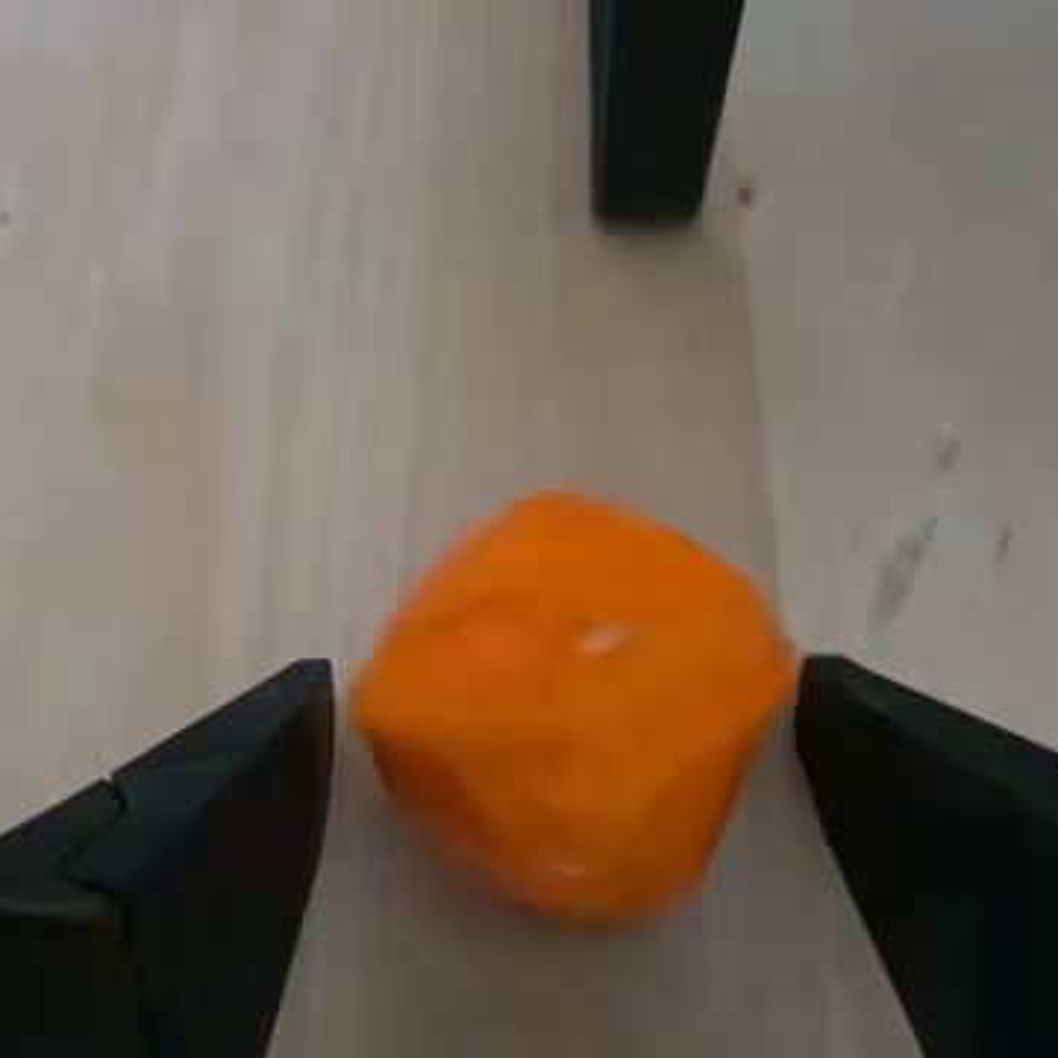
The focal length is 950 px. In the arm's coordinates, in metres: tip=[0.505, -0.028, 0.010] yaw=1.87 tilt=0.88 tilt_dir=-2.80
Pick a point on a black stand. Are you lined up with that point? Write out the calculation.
Black stand: pixel (659, 107)
Where the gripper would land if it went straight down: (562, 695)
Offset right in the image: about 0.015 m
Offset up in the image: about 0.072 m
Image right, in the arm's axes = (cos(yaw), sin(yaw)) = (cos(1.87), sin(1.87)) = (-0.295, 0.956)
Image up, in the arm's axes = (-sin(yaw), cos(yaw)) = (-0.956, -0.295)
Move = offset right * image right + offset up * image up = 0.015 * (-0.295, 0.956) + 0.072 * (-0.956, -0.295) = (-0.073, -0.007) m
New position = tip + move = (0.505, -0.028) + (-0.073, -0.007) = (0.432, -0.035) m
Length of the move = sqrt((-0.073)^2 + (-0.007)^2) = 0.073 m
Lined up (within 0.02 m)? 0.073 >= 0.02, so no
